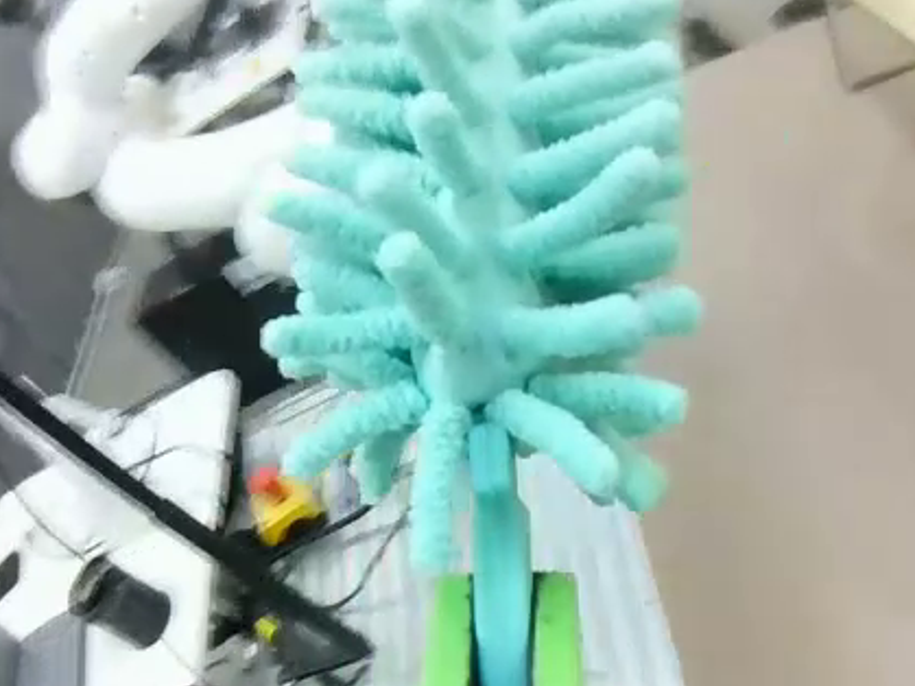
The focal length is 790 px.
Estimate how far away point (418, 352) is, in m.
0.118
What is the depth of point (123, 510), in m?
1.000
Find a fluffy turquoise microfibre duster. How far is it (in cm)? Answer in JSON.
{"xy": [485, 237], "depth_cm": 11.1}
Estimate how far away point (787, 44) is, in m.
0.899
